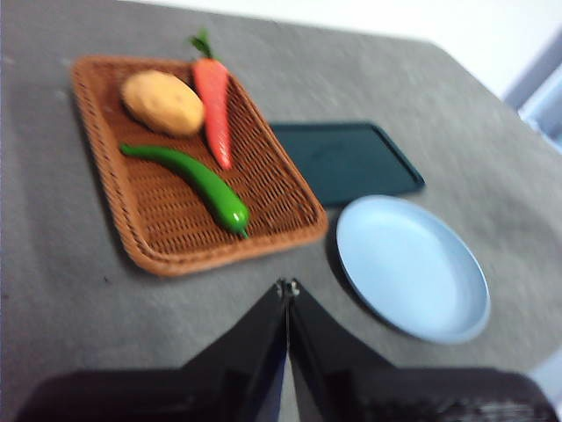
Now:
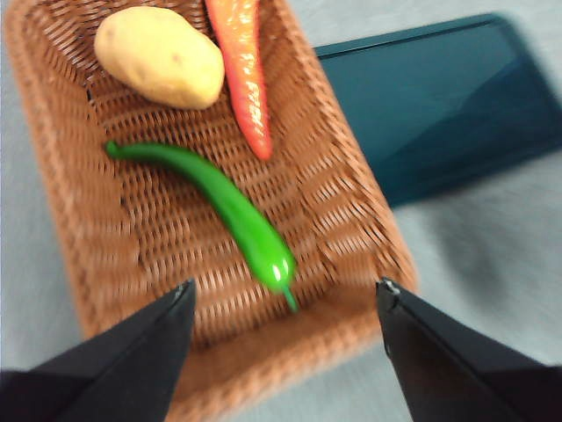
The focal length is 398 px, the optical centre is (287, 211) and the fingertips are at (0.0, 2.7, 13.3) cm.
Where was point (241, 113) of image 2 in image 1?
[212, 138]
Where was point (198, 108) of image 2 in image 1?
[185, 133]
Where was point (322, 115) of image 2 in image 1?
[264, 137]
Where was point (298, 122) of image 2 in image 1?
[248, 145]
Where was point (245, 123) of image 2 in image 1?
[214, 144]
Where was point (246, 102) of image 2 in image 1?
[216, 132]
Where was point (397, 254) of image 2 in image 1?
[314, 205]
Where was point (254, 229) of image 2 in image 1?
[222, 193]
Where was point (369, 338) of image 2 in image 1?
[297, 238]
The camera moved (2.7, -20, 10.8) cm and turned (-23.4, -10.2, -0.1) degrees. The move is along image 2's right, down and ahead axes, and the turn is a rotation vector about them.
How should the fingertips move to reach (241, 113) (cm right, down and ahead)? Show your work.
Same point in image 1: (212, 138)
Lens distortion: small
Corrected for the turn = (212, 138) rotated by (23.4, 10.2, 0.1) degrees = (278, -52)
Shift in y = -52 − 113 = -165 px
Pixels from centre = -52 − 211 = -263 px
Depth = (focal length × move down − pixels from centre × move ahead) / shift = (398 × (-20) − (-263) × 10.8) / (-165) = (-7960 − (-2840.4)) / (-165) = -5119.6 / (-165) = 31.0 cm
Right of the camera = (x − centre x) × depth / focal length = (241 − 287) × 31.0 / 398 = -3.6 cm
Down from the camera = (y − centre y) × depth / focal length = (113 − 211) × 31.0 / 398 = -7.6 cm
Offset = (right, down, depth) − fingertips = (-3.6, -7.6, 31.0) − (0.0, 2.7, 13.3) = (-3.6, -10.3, 17.7) cm
Is that point where the fingertips would close? no
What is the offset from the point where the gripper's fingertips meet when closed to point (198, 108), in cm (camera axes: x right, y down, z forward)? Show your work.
Same point in image 1: (185, 133)
Lens distortion: small
Corrected for the turn = (185, 133) rotated by (23.4, 10.2, 0.1) degrees = (247, -57)
Shift in y = -57 − 108 = -165 px
Pixels from centre = -57 − 211 = -268 px
Depth = (focal length × move down − pixels from centre × move ahead) / shift = (398 × (-20) − (-268) × 10.8) / (-165) = (-7960 − (-2894.4)) / (-165) = -5065.6 / (-165) = 30.7 cm
Right of the camera = (x − centre x) × depth / focal length = (198 − 287) × 30.7 / 398 = -6.9 cm
Down from the camera = (y − centre y) × depth / focal length = (108 − 211) × 30.7 / 398 = -7.9 cm
Offset = (right, down, depth) − fingertips = (-6.9, -7.9, 30.7) − (0.0, 2.7, 13.3) = (-6.9, -10.6, 17.4) cm
Is that point where the fingertips would close? no
